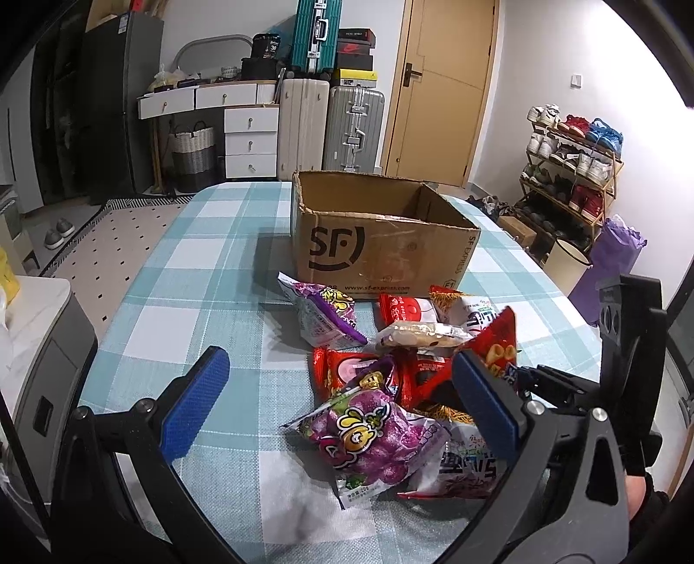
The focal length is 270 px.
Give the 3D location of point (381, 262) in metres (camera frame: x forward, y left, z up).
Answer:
(0.321, -0.050, 0.014)

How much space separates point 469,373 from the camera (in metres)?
0.086

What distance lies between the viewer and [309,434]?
0.582 feet

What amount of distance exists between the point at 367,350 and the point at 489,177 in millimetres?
3014

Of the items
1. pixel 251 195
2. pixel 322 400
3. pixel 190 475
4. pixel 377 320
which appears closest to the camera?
pixel 190 475

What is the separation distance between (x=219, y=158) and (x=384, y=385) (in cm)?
230.2

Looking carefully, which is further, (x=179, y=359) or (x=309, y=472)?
(x=179, y=359)

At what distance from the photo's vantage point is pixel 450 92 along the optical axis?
86.00 inches

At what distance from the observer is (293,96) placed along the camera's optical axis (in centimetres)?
163.9

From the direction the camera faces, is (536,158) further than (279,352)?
Yes

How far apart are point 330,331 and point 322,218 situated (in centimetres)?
11.7

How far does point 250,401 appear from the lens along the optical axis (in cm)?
22.7

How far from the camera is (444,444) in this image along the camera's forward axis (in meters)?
0.154

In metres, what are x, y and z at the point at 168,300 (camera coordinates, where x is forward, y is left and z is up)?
(0.311, 0.235, -0.037)

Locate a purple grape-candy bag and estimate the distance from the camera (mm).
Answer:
(368, 438), 165 mm

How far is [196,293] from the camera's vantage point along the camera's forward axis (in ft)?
1.089

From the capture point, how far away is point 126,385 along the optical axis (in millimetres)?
200

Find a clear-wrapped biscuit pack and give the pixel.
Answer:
(420, 336)

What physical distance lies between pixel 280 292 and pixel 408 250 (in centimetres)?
17.8
